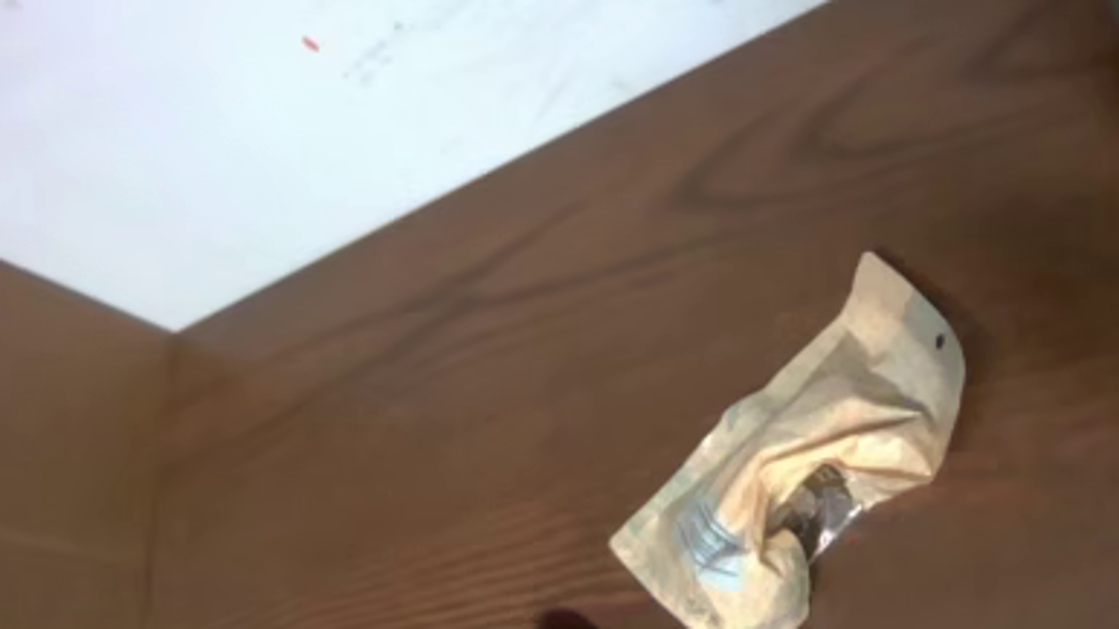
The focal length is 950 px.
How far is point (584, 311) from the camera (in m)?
0.635
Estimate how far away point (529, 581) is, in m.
0.580
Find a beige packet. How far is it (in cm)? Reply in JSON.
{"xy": [824, 444], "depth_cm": 45.9}
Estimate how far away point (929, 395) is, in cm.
45.8
